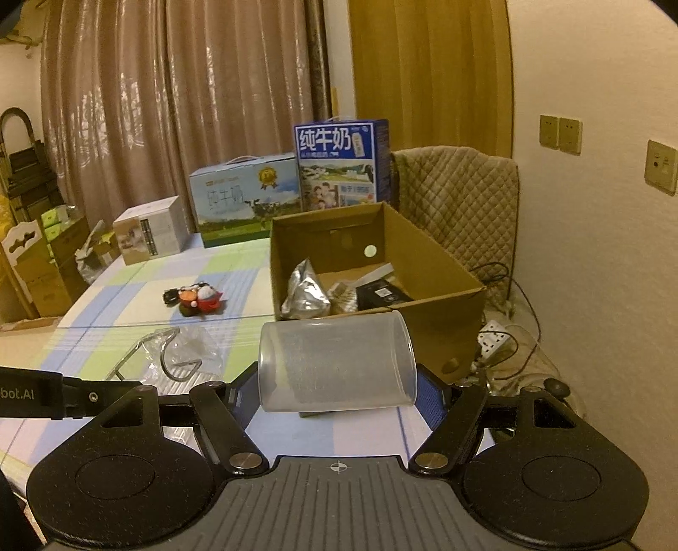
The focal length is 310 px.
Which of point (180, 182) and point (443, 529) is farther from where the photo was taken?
point (180, 182)

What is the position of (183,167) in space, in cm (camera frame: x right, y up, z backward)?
(-83.2, 67.9, -146.6)

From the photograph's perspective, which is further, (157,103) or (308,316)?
(157,103)

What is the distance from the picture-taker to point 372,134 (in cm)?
64.4

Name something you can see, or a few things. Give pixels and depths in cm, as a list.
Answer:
- plastic cup (337, 366): 12.4 cm

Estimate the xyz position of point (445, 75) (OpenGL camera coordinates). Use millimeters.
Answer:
(300, 611, -696)

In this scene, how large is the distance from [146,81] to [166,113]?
26.4cm

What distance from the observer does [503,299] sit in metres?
0.976

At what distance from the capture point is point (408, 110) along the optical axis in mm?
750

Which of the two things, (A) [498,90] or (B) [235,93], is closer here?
(A) [498,90]

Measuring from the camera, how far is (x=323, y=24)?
3.758ft

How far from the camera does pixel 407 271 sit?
521mm

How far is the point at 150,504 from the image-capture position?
1.55 inches

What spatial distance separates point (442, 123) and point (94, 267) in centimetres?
146.4

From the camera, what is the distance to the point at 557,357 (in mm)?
738

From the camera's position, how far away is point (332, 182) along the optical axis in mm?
752

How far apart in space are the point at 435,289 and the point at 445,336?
11.6cm

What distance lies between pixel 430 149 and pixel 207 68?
4.188 feet
